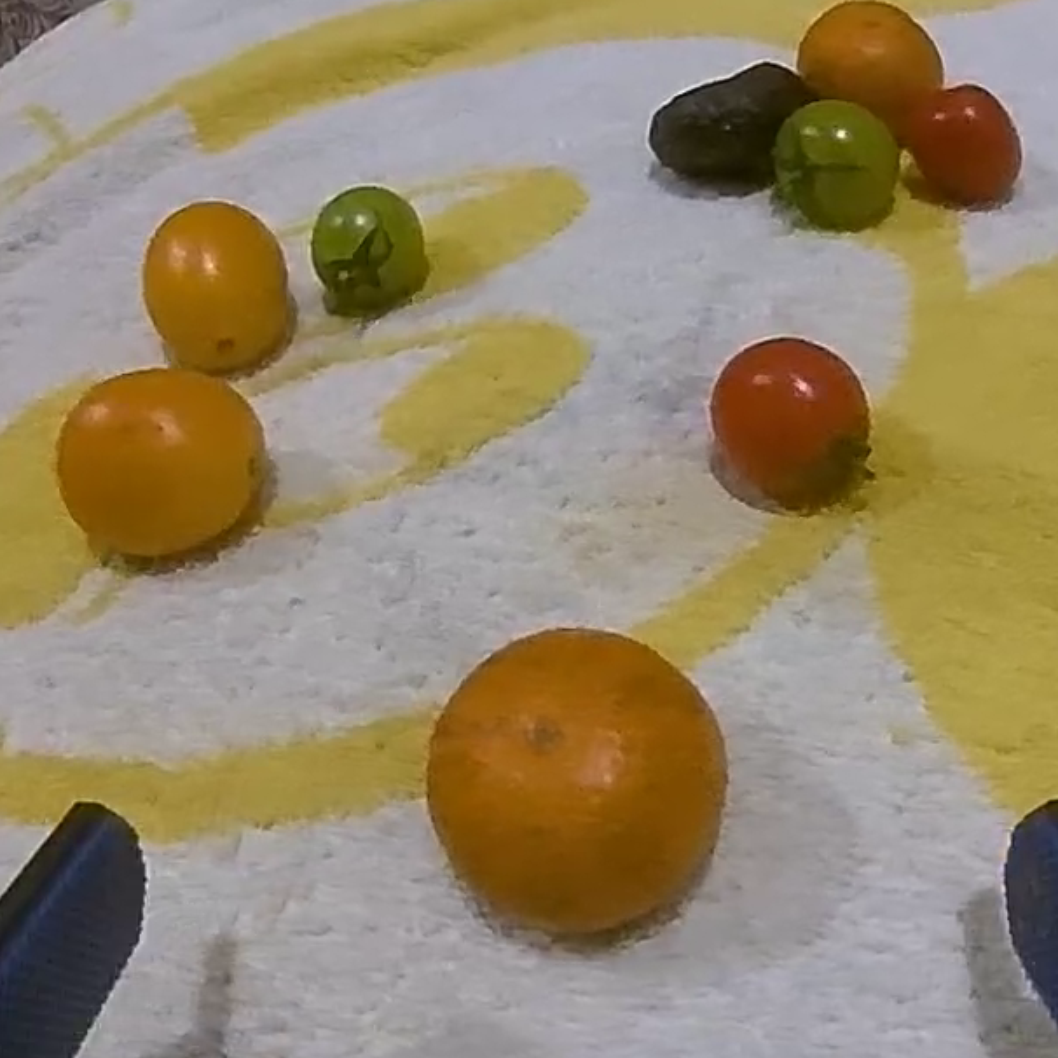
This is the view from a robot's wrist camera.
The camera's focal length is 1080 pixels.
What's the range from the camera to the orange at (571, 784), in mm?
~120 mm

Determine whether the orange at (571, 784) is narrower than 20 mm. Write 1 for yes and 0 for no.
0

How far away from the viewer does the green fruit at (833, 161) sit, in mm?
~223 mm

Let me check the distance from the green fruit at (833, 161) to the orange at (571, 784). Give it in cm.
~16.1 cm

